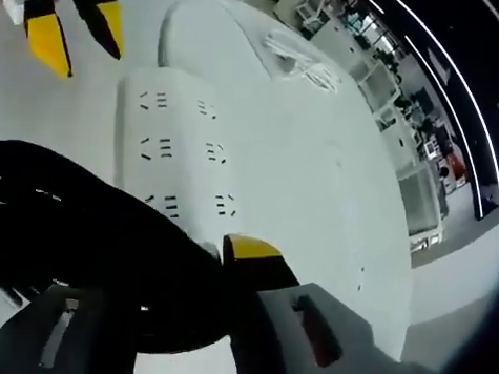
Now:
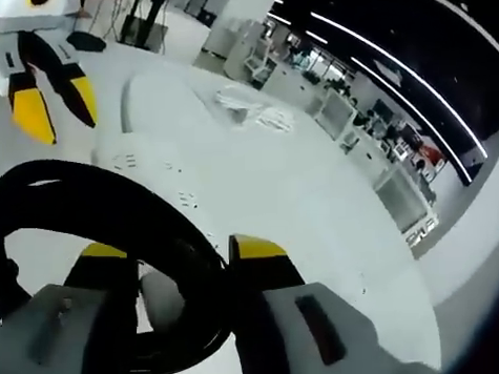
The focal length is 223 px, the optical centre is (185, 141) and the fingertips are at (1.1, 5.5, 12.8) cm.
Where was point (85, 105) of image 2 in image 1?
[111, 33]
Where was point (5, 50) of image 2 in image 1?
out of view
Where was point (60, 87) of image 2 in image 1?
[85, 12]
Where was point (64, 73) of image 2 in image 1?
out of view
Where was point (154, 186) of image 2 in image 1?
[183, 133]
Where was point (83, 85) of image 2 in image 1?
[111, 11]
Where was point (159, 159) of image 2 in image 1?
[193, 101]
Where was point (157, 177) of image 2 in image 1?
[187, 121]
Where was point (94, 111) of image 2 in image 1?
[120, 41]
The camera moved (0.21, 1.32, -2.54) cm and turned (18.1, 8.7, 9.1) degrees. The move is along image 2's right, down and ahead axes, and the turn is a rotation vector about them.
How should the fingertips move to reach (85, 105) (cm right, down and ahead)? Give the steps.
Match in image 1: (111, 33)
Lens distortion: too large to triangulate
Depth ~ 18.4 cm
Right of the camera ~ -8.9 cm
Down from the camera ~ -3.3 cm
Offset = (right, down, depth) - fingertips = (-8.9, -3.3, 18.4) - (1.1, 5.5, 12.8) = (-10.0, -8.8, 5.6) cm
Between the fingers? no
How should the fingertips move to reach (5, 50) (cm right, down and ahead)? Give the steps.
Match in image 1: out of view, so can't triangulate
Depth ~ 13.3 cm
Right of the camera ~ -15.4 cm
Down from the camera ~ -7.8 cm
Offset = (right, down, depth) - fingertips = (-15.4, -7.8, 13.3) - (1.1, 5.5, 12.8) = (-16.5, -13.3, 0.5) cm
Between the fingers? no
